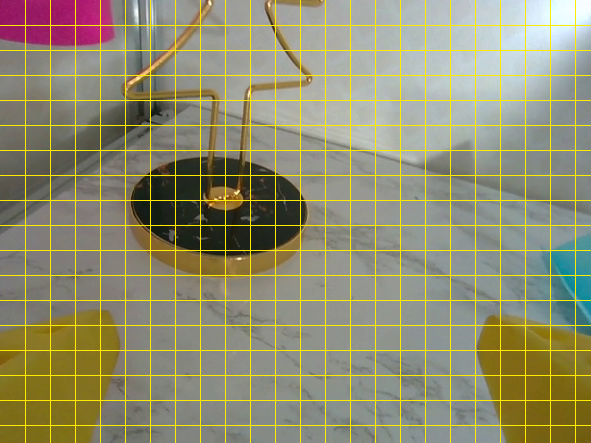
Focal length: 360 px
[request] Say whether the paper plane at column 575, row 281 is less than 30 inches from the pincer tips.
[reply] Yep
